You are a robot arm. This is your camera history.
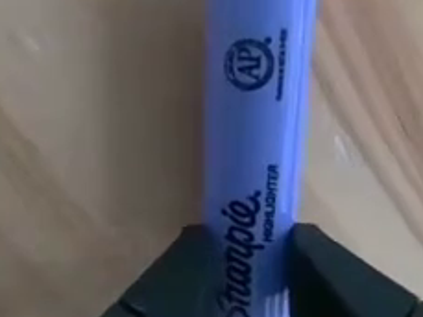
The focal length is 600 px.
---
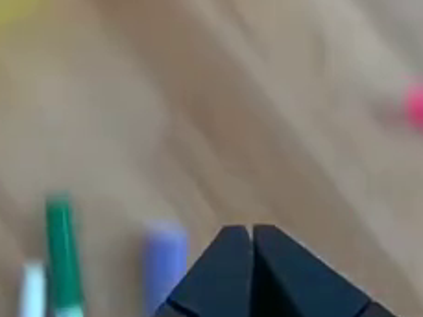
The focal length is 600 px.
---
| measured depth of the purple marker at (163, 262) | 25.3 centimeters |
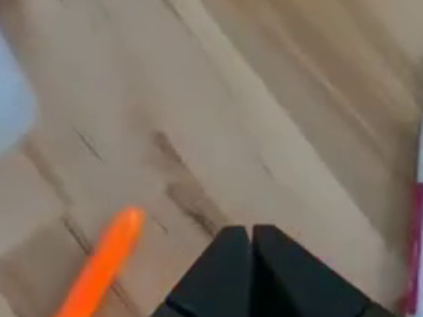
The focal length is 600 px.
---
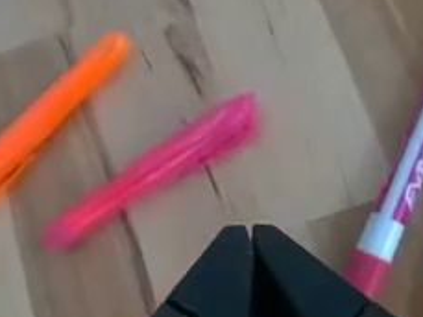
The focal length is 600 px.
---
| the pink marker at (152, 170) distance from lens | 20.4 centimeters |
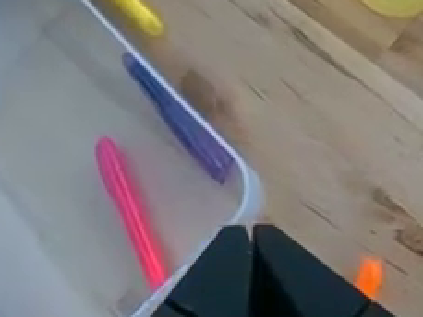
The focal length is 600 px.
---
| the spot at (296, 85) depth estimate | 29.6 centimeters |
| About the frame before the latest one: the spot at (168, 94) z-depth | 21.7 centimeters |
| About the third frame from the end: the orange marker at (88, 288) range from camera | 22.3 centimeters |
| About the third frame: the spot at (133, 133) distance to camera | 23.9 centimeters |
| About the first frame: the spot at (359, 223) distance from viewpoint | 12.0 centimeters |
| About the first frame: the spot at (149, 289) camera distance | 7.8 centimeters |
